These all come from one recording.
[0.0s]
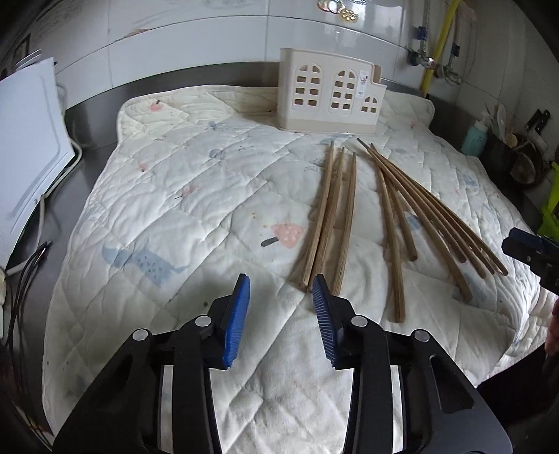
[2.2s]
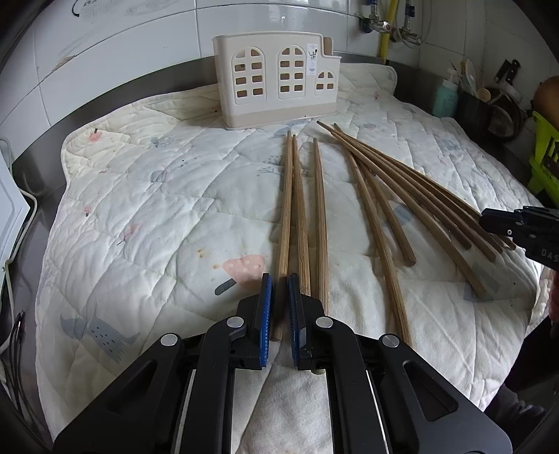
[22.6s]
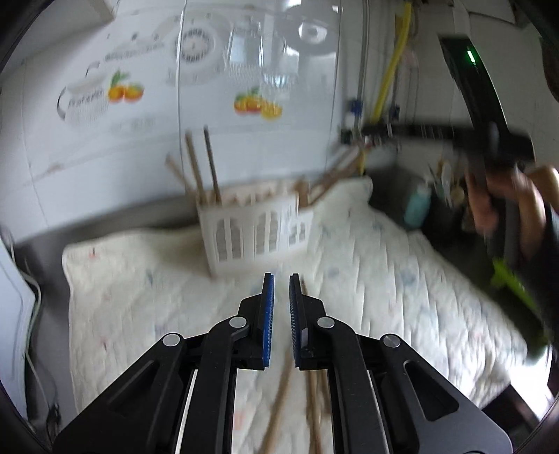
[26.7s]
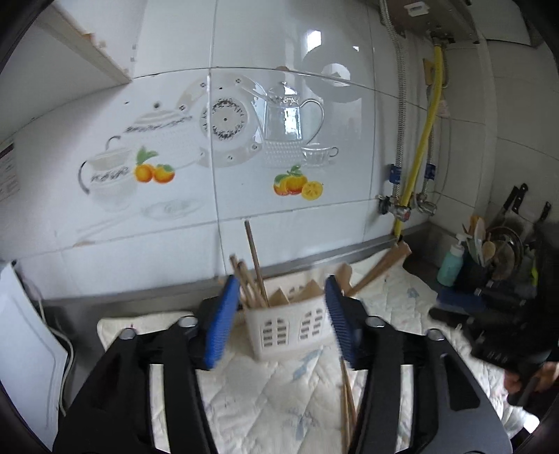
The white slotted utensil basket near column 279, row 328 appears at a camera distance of 29.8 centimetres.
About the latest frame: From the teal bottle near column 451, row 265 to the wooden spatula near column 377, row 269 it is 35.4 centimetres.
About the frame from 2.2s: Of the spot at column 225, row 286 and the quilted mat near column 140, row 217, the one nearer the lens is the spot at column 225, row 286.
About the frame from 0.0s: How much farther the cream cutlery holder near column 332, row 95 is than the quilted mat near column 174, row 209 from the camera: 10.6 centimetres.
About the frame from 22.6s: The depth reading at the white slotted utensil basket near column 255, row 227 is 32.0 centimetres.
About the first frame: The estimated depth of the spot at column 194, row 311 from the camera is 12.3 centimetres.
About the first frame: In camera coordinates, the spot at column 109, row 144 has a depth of 33.3 centimetres.
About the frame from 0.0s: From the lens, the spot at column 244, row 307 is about 10.3 centimetres away.
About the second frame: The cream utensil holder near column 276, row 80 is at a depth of 24.8 centimetres.
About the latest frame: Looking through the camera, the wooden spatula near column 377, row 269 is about 32.4 centimetres away.
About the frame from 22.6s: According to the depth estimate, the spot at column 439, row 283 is 35.1 centimetres from the camera.
